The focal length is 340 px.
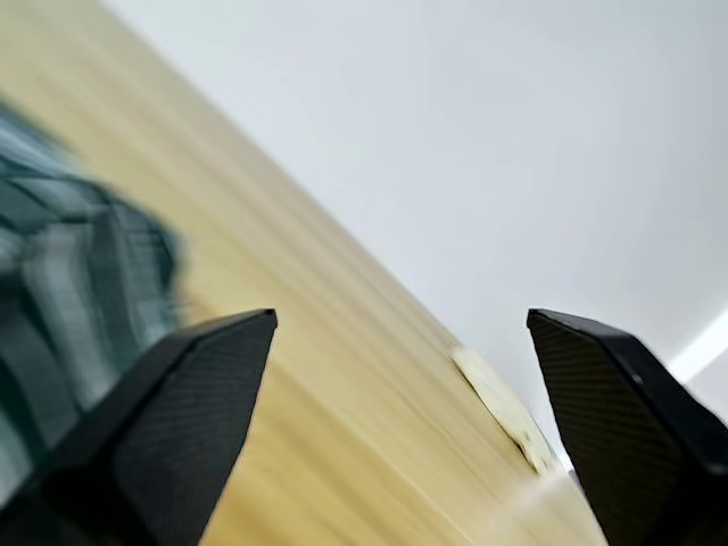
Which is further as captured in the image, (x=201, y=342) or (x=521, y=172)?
(x=521, y=172)

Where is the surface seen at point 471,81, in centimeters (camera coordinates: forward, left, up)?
(59.0, -17.8, 35.9)

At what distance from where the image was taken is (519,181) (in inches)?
25.19

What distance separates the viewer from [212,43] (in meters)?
0.564

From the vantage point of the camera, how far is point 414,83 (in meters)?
0.588

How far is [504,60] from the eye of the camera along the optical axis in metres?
0.582

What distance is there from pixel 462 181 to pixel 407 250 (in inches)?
6.33

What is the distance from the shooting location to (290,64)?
0.576 meters

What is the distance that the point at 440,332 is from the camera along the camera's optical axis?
2.242 feet

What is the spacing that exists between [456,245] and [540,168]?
0.200m

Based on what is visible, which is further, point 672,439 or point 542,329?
point 542,329

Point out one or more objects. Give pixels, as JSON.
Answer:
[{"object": "T-shirt", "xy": [68, 251]}]

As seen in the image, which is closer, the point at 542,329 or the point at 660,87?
the point at 542,329

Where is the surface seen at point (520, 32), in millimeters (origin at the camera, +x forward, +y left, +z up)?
(571, -254, 430)

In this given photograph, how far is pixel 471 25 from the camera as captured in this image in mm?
565

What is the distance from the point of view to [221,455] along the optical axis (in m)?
0.075

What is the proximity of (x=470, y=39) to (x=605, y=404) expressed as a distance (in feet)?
2.239

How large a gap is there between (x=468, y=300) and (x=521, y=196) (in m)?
0.221
